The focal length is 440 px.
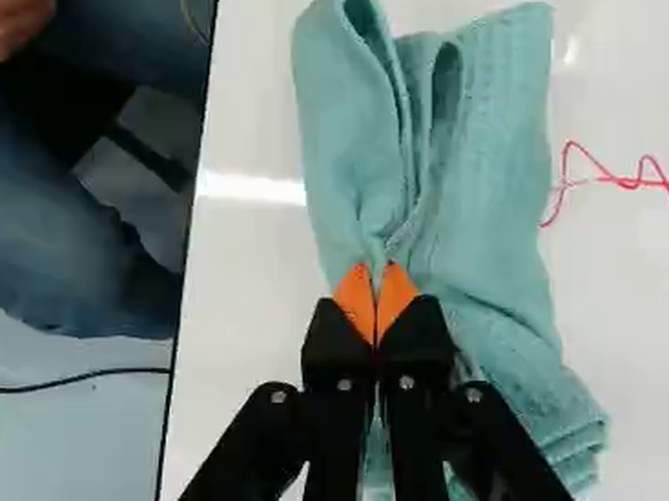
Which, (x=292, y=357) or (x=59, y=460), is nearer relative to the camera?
(x=292, y=357)

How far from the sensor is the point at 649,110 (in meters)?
0.225

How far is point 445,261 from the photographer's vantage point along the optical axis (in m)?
0.187

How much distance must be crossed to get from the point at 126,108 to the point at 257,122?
0.948 meters

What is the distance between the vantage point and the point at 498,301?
189 mm

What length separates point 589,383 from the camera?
223mm

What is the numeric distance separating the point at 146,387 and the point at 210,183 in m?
0.912

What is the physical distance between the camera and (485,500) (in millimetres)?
120

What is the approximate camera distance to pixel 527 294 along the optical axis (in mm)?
196

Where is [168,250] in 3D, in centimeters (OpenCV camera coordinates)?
(-36.6, -0.4, 101.7)

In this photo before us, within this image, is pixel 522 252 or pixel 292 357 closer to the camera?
pixel 522 252

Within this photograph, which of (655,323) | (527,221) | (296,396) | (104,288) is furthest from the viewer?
(104,288)

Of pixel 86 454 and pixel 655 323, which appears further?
pixel 86 454

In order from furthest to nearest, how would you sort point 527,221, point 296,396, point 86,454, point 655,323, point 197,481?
point 86,454 → point 655,323 → point 527,221 → point 296,396 → point 197,481

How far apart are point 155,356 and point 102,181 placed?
1.344 feet

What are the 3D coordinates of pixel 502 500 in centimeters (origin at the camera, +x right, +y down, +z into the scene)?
(4.1, 6.0, 10.8)

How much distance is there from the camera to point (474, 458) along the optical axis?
123mm

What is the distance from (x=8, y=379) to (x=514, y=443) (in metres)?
1.192

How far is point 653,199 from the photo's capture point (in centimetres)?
22.4

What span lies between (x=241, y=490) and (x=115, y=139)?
93.7cm

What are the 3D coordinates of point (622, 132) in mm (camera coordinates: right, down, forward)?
(161, -66, 225)

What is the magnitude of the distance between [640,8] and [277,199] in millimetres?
236

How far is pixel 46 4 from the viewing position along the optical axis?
381mm
